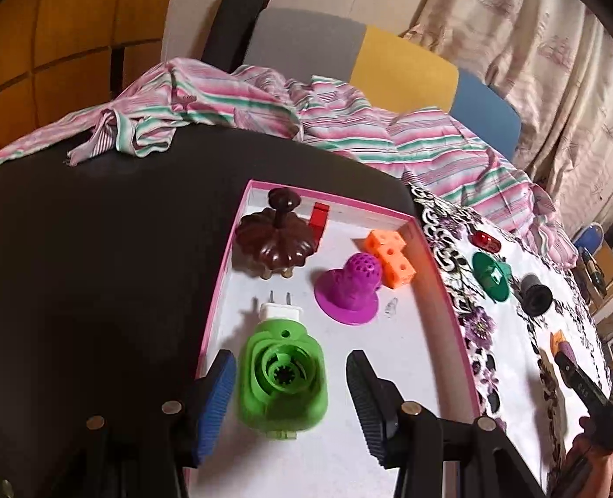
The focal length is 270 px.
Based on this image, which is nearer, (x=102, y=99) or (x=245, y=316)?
(x=245, y=316)

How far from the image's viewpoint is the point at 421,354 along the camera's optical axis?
0.199 meters

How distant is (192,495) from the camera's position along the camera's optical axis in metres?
0.089

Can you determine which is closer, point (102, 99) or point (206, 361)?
point (206, 361)

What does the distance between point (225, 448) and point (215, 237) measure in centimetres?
18.0

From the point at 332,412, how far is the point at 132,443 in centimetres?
13.1

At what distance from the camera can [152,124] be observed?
33.7cm

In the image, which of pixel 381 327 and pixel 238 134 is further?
pixel 238 134

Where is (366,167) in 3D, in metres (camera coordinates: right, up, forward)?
(0.107, 0.147, 0.458)

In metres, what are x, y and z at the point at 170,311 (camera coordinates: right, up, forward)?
(-0.100, -0.044, 0.175)

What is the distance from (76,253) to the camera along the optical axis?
0.595 feet

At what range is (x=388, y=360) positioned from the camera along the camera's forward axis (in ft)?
0.616

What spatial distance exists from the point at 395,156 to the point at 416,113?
0.837ft

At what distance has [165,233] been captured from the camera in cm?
22.7

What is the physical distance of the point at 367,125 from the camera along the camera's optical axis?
24.11 inches

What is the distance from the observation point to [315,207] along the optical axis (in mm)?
254

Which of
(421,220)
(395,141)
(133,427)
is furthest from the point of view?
(395,141)

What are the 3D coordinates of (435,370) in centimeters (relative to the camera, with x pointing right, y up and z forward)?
(11.0, -9.7, 18.9)

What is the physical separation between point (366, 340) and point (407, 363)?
40mm

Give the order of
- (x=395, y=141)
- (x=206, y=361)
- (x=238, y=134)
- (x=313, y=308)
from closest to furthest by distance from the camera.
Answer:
(x=206, y=361) < (x=313, y=308) < (x=238, y=134) < (x=395, y=141)

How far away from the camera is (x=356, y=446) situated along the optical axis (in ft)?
0.442

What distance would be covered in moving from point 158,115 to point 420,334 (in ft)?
1.655

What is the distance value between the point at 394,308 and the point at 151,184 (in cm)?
29.6
